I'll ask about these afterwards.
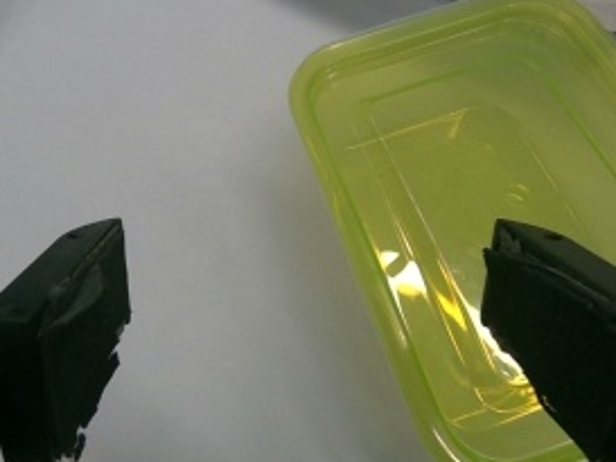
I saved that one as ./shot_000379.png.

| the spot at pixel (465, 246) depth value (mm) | 198 |
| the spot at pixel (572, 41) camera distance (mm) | 175 |
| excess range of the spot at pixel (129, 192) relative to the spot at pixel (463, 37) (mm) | 32 |
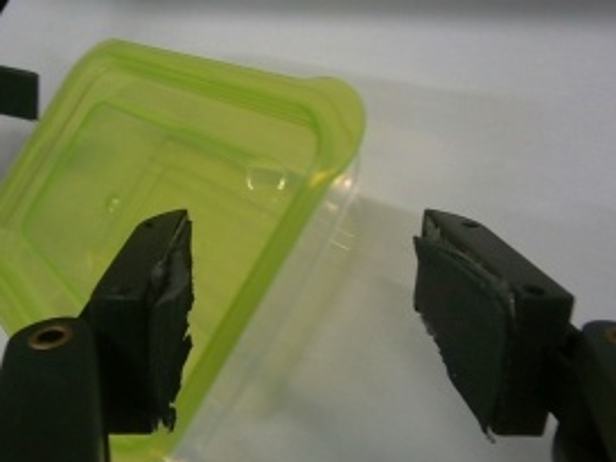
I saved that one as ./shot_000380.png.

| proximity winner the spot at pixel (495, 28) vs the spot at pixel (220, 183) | spot at pixel (495, 28) |
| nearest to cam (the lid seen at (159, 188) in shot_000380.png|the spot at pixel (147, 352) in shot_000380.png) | spot at pixel (147, 352) in shot_000380.png |
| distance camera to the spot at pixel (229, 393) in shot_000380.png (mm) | 164 |
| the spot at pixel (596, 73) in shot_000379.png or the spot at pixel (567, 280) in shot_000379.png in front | spot at pixel (567, 280) in shot_000379.png |
